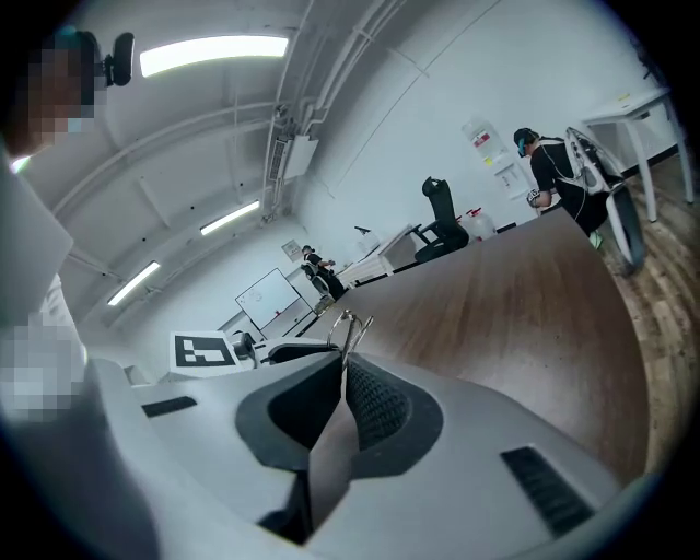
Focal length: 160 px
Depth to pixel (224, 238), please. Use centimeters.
344.2 cm

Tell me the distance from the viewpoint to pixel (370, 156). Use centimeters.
221.0 cm

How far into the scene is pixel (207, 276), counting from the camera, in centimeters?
336.6 cm

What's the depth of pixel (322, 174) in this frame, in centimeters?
306.0 cm

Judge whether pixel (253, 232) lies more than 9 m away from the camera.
no

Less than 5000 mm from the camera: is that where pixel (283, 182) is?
yes

